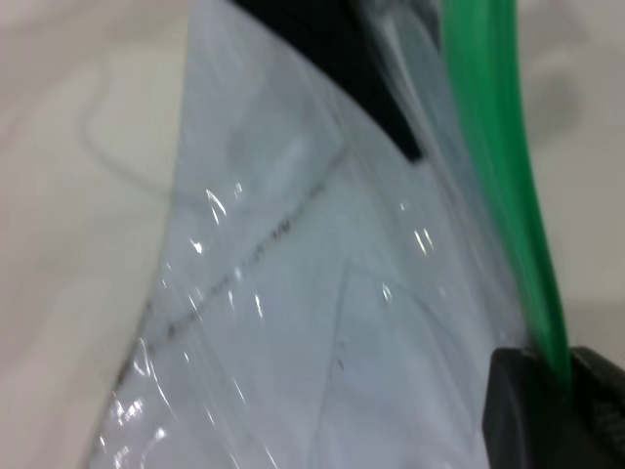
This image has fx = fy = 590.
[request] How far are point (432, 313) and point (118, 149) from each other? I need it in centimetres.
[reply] 17.7
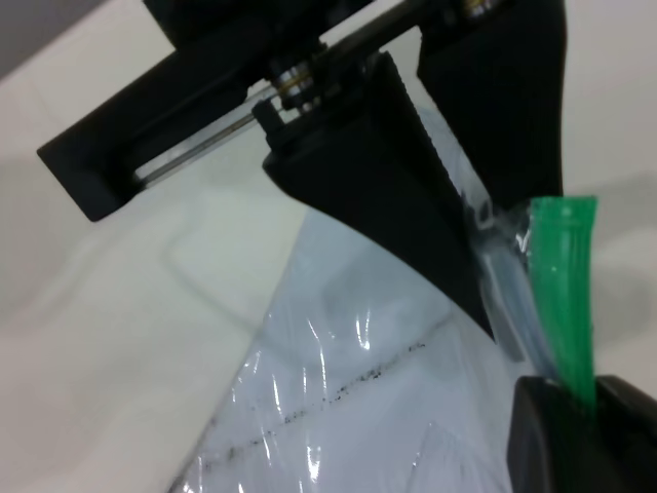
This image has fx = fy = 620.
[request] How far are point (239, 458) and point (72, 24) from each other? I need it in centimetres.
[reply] 32.1
